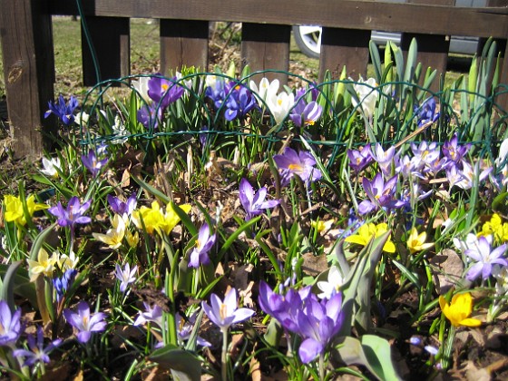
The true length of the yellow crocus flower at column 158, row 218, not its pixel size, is 55 millimetres.
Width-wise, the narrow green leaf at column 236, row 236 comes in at 6 millimetres.
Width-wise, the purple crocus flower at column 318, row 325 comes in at 36 millimetres.
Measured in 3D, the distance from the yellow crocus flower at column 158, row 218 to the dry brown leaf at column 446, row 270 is 299 millimetres.
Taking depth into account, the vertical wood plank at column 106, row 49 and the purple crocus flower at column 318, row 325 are 907 millimetres apart.
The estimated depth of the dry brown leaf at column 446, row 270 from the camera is 875 millimetres.
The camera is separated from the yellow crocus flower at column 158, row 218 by 835 millimetres.
